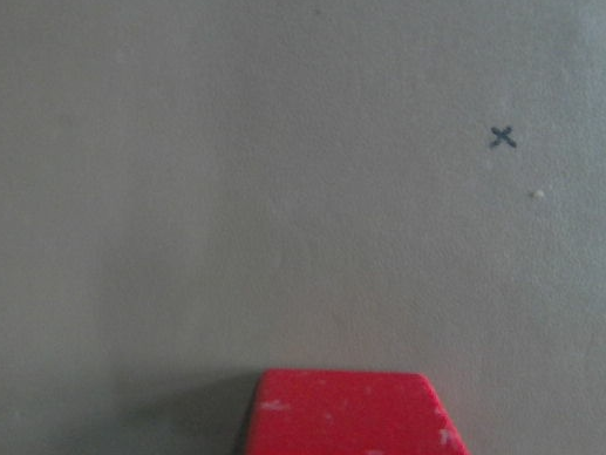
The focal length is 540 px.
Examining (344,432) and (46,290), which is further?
(46,290)

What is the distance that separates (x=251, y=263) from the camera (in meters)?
0.162

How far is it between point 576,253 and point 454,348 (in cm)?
4.6

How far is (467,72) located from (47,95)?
121mm

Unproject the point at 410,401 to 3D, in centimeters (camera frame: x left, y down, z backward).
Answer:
(-2.9, 4.6, -14.5)

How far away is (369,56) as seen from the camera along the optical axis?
15.4 cm

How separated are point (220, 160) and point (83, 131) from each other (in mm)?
41

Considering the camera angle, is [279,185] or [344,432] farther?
[279,185]

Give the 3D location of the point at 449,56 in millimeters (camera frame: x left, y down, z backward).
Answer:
(-42, -49, -154)

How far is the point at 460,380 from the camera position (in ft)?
0.546

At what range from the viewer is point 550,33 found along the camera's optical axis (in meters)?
0.153

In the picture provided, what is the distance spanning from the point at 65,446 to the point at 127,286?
54 mm

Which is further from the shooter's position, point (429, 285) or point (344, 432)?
point (429, 285)

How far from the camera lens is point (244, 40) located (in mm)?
154

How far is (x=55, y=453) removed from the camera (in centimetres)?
17.0

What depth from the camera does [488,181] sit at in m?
0.158

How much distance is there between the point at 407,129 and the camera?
15.7 cm

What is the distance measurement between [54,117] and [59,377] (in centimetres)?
7.8

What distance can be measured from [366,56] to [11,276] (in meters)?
0.123

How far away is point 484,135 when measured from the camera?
0.514 feet

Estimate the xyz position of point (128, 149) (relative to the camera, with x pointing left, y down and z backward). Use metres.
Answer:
(0.051, -0.023, -0.158)
